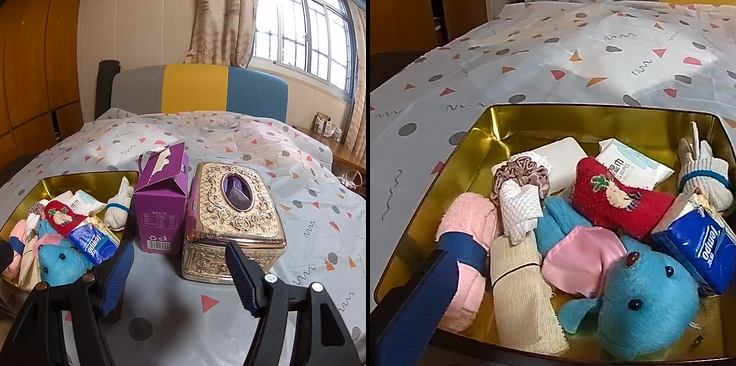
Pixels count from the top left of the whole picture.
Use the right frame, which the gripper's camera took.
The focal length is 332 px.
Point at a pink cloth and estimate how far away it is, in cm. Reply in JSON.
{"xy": [582, 256], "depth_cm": 22.8}
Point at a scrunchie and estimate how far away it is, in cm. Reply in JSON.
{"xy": [522, 170], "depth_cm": 28.0}
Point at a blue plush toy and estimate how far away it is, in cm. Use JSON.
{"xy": [646, 307], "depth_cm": 18.6}
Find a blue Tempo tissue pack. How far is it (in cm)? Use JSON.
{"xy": [700, 246], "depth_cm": 22.7}
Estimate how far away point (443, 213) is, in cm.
29.1
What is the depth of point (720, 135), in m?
0.35
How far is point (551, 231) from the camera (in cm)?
25.8
